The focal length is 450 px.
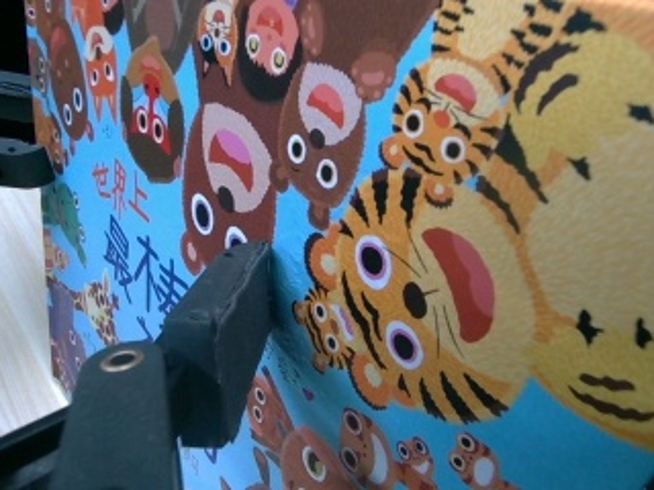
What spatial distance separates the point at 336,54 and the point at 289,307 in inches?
1.95

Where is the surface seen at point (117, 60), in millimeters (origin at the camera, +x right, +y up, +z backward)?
(-67, 59, -145)

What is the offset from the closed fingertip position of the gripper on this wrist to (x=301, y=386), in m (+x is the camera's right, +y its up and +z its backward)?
(-0.021, -0.024, 0.016)

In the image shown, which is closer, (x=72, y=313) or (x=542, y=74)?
(x=542, y=74)

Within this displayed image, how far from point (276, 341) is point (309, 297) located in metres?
0.017

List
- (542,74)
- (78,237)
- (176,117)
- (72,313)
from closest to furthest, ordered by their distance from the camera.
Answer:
(542,74) → (176,117) → (78,237) → (72,313)

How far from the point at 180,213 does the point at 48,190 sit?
142 millimetres

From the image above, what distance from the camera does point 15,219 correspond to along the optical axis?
0.415 m

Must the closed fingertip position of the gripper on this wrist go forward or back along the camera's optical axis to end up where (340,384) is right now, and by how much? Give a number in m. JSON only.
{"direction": "back", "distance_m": 0.025}

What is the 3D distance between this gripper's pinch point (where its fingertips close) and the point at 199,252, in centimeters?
5.2

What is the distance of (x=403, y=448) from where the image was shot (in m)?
0.078

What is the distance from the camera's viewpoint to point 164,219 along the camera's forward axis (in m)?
0.141

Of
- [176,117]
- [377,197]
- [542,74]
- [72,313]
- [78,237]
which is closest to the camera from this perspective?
[542,74]

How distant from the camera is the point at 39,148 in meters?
0.207

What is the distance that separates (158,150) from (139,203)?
0.108ft

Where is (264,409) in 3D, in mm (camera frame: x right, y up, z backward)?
(-15, -41, -112)

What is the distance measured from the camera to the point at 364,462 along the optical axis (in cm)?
8.6

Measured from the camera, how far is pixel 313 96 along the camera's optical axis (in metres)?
0.077

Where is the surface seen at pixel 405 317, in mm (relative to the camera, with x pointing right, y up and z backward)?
(13, -12, -72)

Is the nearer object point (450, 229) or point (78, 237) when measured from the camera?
point (450, 229)

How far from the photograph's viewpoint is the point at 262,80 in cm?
8.6

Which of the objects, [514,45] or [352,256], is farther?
[352,256]

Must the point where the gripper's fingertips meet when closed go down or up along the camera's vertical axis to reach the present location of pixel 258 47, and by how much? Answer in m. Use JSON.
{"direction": "up", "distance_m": 0.044}

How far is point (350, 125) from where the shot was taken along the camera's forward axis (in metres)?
0.072

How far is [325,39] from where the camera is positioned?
7.3 centimetres

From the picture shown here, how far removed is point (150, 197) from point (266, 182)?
0.073 meters
